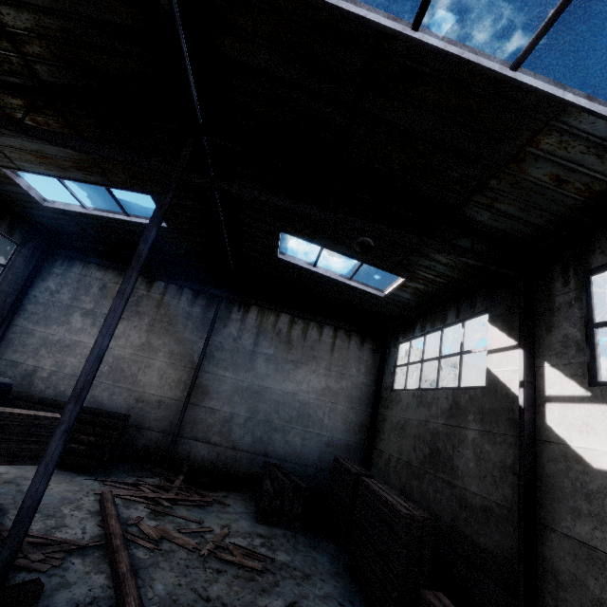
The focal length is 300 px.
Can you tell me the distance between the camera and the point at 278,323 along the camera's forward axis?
13984 mm

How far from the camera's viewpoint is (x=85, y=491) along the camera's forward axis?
8.19m

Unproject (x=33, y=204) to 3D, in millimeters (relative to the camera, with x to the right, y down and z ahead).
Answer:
(-9814, -3605, 11039)

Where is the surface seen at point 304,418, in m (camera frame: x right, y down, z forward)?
(0.06, 4.92, 12.97)

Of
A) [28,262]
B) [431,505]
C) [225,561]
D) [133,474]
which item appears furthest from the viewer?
[28,262]

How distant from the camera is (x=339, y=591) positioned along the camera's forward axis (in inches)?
253

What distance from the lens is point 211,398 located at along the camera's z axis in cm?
1270

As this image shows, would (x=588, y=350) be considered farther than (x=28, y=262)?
No

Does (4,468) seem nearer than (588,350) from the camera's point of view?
No

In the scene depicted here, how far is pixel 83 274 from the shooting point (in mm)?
13430

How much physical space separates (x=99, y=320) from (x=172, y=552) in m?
9.98

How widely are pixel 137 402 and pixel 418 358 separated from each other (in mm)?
28210

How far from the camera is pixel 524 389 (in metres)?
5.95

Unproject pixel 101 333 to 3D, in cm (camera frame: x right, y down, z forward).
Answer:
(-339, 50, 511)

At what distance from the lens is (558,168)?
16.5ft

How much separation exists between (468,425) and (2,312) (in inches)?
672

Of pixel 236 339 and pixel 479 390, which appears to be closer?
pixel 479 390

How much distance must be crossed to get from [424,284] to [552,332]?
14.0 feet

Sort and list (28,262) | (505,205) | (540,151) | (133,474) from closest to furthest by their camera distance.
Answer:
(540,151), (505,205), (133,474), (28,262)

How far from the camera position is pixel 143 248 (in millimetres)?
5625

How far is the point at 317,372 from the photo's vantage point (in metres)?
13.6

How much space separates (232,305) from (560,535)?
12226 mm

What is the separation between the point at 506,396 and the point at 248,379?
9.51m
